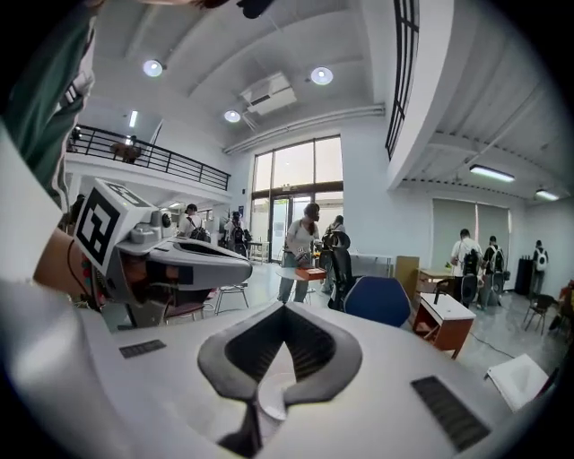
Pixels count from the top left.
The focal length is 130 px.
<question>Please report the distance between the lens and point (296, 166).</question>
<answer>14.2 feet.</answer>
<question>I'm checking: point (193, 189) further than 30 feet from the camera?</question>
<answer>No.</answer>
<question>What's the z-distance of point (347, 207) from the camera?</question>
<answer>11.1 feet.</answer>
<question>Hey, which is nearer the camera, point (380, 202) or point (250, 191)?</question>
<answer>Point (380, 202).</answer>
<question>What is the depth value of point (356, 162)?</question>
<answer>10.6 feet.</answer>
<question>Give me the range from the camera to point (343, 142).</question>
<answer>11.0 feet.</answer>
